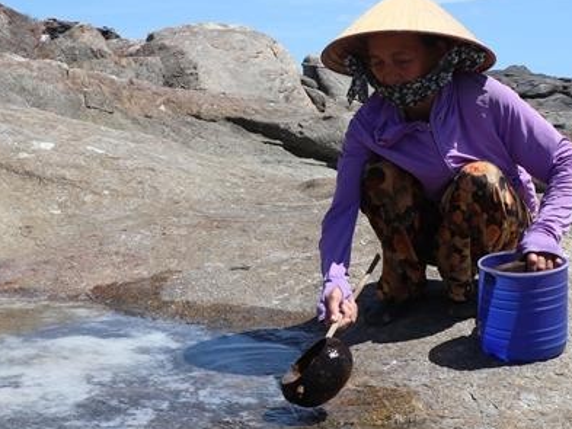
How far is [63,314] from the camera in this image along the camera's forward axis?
244 centimetres

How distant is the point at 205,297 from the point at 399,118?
1.10m

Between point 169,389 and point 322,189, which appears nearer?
point 169,389

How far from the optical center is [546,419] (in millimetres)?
2697

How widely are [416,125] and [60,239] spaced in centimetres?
131

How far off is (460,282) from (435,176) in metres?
0.42

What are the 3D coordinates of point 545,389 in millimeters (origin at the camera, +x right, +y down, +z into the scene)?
(773, 524, 2889)

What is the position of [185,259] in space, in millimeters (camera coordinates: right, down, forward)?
(-448, 201, 4212)

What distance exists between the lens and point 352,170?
3506mm

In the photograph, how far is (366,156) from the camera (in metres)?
3.52

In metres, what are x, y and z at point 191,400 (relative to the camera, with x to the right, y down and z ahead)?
(-0.26, 0.52, 2.63)

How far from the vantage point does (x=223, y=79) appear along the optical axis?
525 inches

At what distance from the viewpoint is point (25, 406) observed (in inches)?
72.8

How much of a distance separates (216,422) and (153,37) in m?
13.0

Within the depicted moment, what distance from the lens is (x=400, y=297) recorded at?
12.0ft

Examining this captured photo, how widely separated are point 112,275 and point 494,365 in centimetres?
155

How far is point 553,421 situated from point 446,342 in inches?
26.8

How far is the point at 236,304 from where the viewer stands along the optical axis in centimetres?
384

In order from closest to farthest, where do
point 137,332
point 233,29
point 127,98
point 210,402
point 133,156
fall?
point 210,402 < point 137,332 < point 133,156 < point 127,98 < point 233,29

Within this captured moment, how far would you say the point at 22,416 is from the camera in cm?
184

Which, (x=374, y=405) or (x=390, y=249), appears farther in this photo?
(x=390, y=249)

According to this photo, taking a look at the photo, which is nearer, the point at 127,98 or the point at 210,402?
the point at 210,402

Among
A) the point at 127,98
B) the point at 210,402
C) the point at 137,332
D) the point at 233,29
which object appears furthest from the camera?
the point at 233,29
